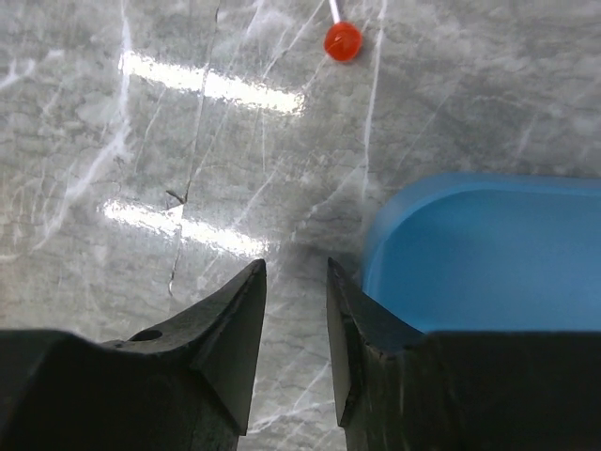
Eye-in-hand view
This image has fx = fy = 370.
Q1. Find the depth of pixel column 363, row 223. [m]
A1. 0.167 meters

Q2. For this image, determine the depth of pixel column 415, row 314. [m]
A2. 0.173 meters

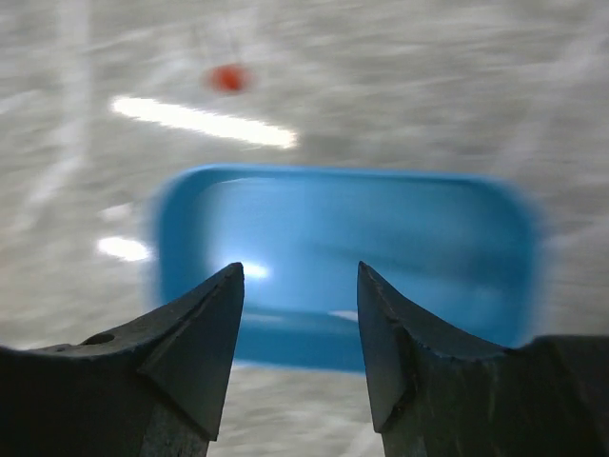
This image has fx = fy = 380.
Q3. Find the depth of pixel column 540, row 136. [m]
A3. 0.198 meters

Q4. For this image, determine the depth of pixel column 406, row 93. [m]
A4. 0.200 meters

